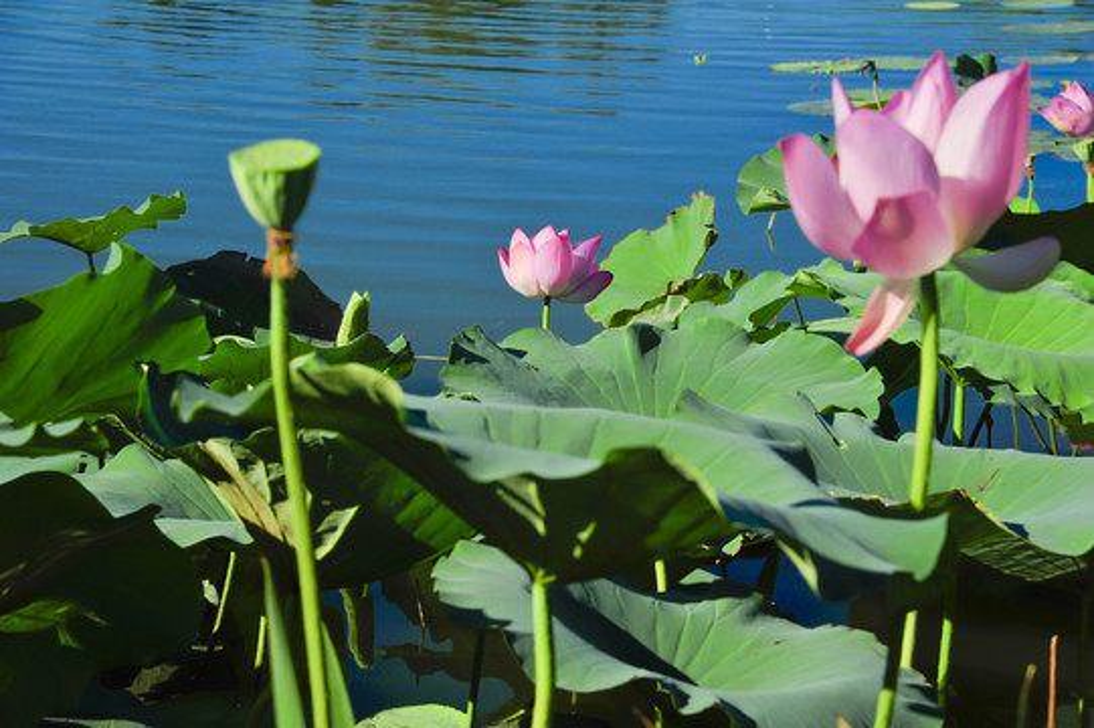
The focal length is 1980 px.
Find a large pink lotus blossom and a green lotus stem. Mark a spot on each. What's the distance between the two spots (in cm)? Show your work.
Large pink lotus blossom: at (921, 187), depth ≈ 149.2 cm
Green lotus stem: at (927, 393), depth ≈ 149.6 cm
Difference across the image ≈ 15.5 cm
Depth difference = 149.6 − 149.2 = 0.4 cm
Distance = √(difference across the image² + depth difference²) = √(15.5² + 0.4²) = 15.5 cm
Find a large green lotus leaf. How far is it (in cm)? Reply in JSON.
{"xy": [512, 484], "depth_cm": 154.1}
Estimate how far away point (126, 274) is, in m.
2.157
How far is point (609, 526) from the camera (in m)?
1.633
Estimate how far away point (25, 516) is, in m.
1.923
